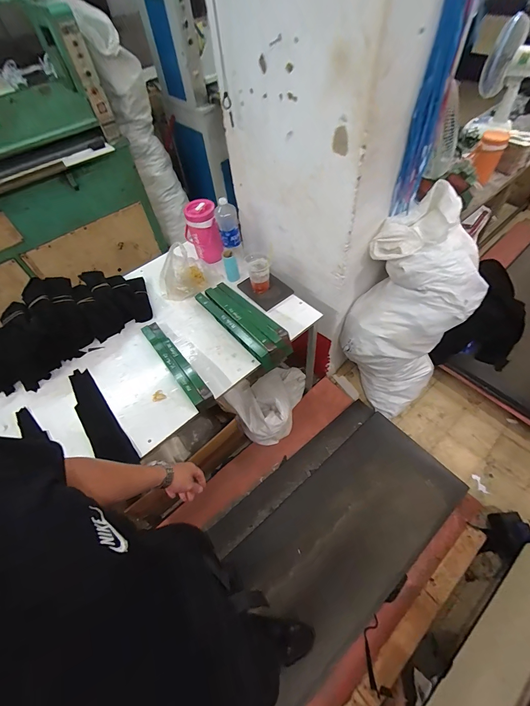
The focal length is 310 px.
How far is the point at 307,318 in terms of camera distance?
1250 millimetres

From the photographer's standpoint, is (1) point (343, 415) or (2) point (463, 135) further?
(2) point (463, 135)

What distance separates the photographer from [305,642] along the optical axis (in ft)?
3.485

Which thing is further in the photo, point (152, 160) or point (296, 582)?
point (152, 160)

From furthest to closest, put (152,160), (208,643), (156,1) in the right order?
(152,160) > (156,1) > (208,643)

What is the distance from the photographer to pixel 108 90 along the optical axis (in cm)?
168.0

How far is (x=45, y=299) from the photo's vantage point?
1.129 m

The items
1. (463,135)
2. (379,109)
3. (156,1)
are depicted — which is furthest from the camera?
(463,135)

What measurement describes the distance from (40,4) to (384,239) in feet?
5.763

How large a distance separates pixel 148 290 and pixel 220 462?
0.913m

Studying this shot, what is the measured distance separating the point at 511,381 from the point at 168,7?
7.974 feet

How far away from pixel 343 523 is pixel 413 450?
466mm

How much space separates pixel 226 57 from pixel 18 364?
1243 mm

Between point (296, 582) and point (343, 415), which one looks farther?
point (343, 415)

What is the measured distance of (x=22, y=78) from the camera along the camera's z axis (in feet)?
4.371

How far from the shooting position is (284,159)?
107.0cm

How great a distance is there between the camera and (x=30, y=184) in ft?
5.029

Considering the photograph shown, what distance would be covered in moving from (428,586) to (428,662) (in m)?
0.259

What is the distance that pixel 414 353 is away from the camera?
1.380 m

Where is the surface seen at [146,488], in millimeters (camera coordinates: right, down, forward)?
(-229, 261, 602)

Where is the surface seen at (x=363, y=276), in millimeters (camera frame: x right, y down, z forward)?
(427, -332, 1356)

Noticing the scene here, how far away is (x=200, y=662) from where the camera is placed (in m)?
0.534

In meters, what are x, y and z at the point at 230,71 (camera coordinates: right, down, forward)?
(-0.110, -0.897, 0.993)
